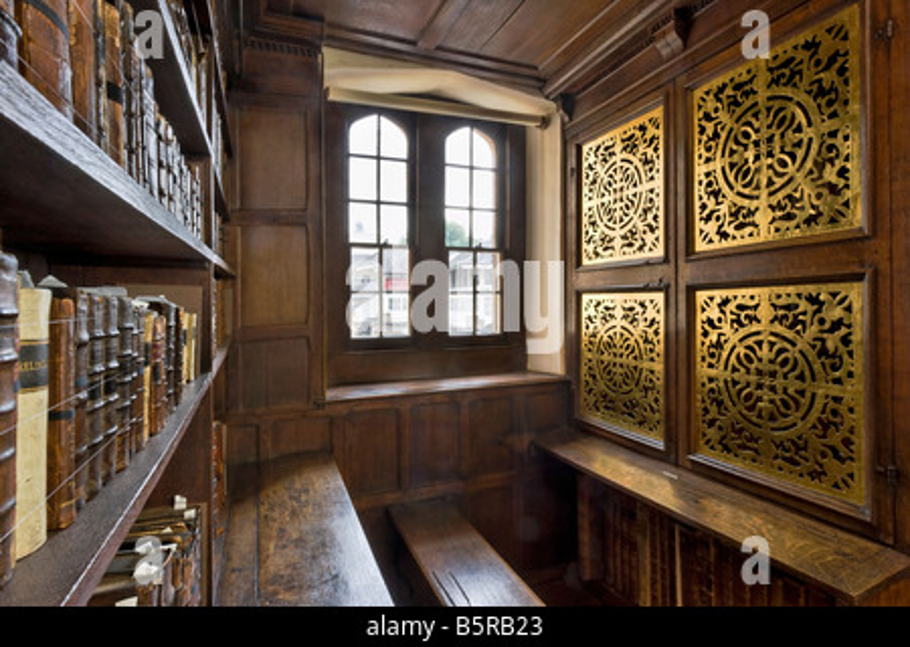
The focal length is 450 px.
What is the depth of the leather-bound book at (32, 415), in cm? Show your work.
Edge pixels: (29, 276), (25, 557)
Real size ≈ 28.3 cm
Size in pixels = √((29 − 25)² + (557 − 276)²) = 281 px
Depth = focal length × real size / size in pixels = 450 × 28.3 / 281 = 45.3 cm
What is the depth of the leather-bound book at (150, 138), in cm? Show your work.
Edge pixels: (147, 65), (152, 193)
Real size ≈ 23.4 cm
Size in pixels = √((152 − 147)² + (193 − 65)²) = 128 px
Depth = focal length × real size / size in pixels = 450 × 23.4 / 128 = 82.3 cm
